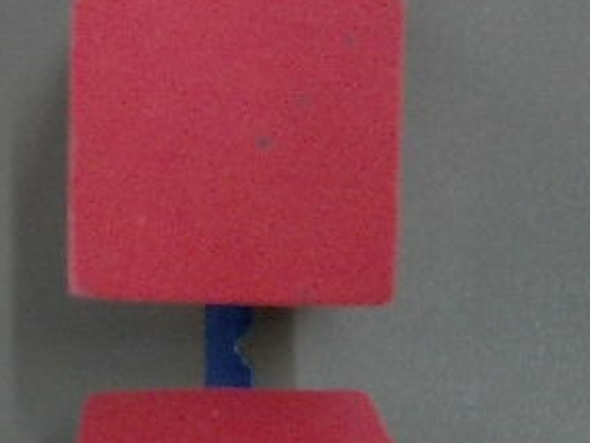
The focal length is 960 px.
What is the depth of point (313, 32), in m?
0.14
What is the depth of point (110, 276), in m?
0.15
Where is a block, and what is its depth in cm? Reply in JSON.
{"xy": [241, 92], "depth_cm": 14.4}
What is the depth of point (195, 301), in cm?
14.7
